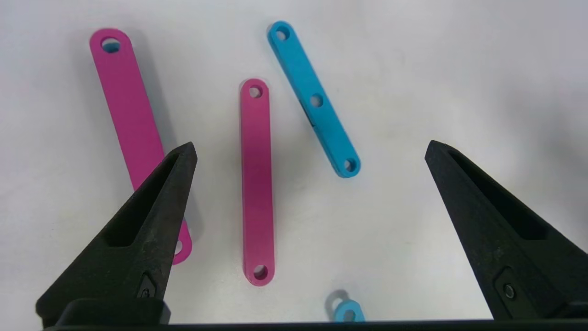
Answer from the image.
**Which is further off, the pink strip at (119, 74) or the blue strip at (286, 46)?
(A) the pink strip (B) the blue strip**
B

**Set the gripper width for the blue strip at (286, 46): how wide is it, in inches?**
0.7 in

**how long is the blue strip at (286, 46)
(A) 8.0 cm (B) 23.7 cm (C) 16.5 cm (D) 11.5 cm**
D

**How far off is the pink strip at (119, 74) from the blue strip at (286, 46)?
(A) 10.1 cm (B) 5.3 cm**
A

